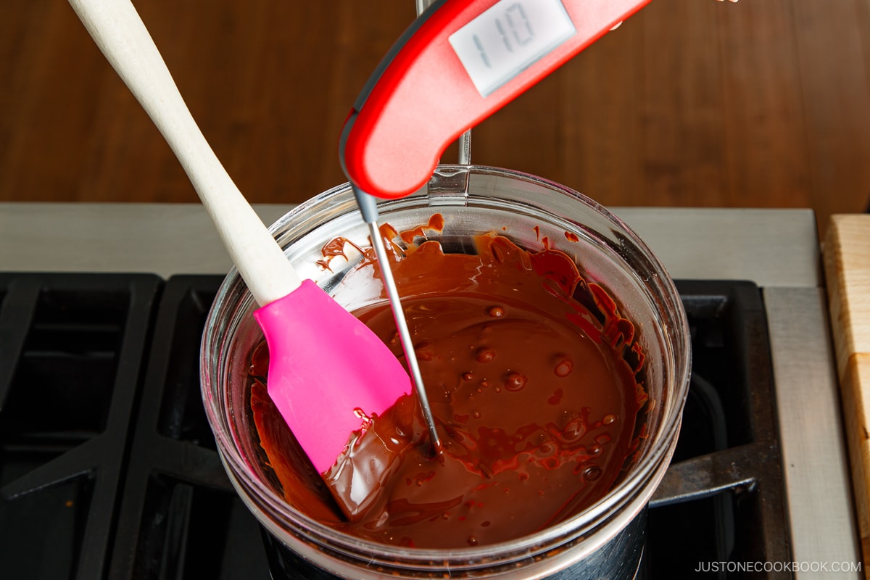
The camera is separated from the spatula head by 50.7 cm.
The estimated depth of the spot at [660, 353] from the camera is 51.3 cm.
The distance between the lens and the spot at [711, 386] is 56.8 cm.
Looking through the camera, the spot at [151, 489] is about 53.3 cm away.
